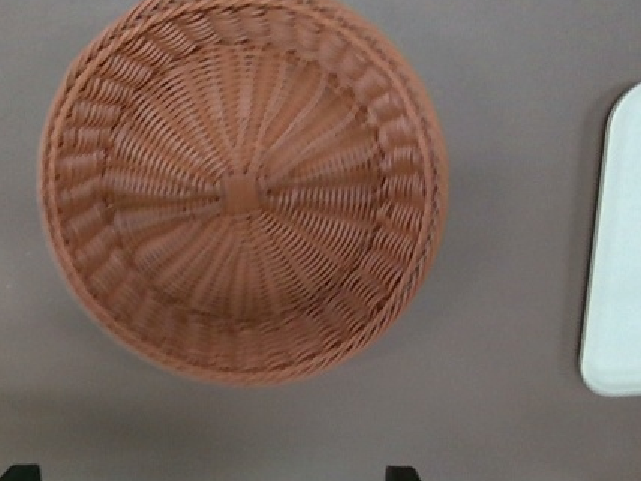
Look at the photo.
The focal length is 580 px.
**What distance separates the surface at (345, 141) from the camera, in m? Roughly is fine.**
0.45 m.

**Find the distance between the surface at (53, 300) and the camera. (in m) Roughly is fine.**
0.48 m.

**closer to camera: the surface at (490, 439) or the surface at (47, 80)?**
The surface at (47, 80).

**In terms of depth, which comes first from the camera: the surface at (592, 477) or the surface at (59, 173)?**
The surface at (59, 173).

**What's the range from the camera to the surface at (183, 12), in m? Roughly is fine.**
0.38 m.

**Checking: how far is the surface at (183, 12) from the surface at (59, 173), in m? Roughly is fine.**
0.14 m.

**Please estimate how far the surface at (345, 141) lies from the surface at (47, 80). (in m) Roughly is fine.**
0.23 m.

